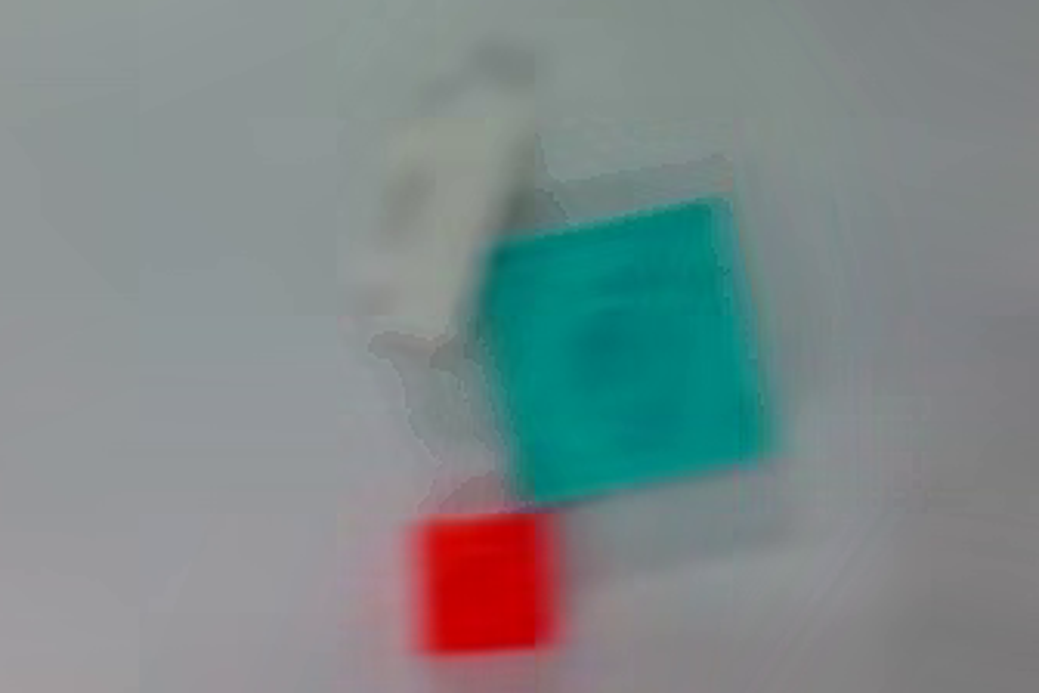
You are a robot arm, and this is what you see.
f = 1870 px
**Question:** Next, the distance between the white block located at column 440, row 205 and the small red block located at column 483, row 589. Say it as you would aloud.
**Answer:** Forty-seven millimetres.

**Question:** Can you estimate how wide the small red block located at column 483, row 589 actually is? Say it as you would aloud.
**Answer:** Eighteen millimetres.

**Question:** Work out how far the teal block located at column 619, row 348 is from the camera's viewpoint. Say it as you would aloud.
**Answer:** Two hundred thirty-two millimetres.

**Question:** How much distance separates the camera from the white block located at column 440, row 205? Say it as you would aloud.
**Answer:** Two hundred thirty-three millimetres.

